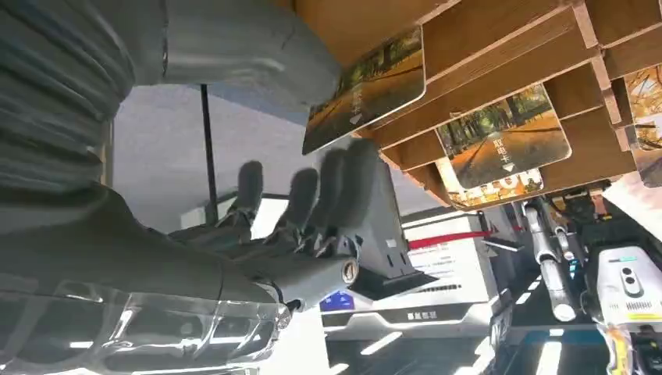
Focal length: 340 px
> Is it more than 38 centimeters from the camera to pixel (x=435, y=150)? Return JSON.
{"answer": false}
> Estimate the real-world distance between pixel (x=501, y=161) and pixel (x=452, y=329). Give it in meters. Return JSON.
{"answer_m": 8.335}
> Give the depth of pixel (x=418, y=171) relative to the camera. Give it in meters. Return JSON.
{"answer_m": 0.214}
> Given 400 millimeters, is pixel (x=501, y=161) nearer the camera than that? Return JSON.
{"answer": true}
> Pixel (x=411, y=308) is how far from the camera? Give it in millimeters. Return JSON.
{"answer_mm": 8235}
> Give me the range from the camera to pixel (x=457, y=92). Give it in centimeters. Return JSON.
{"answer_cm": 16.3}
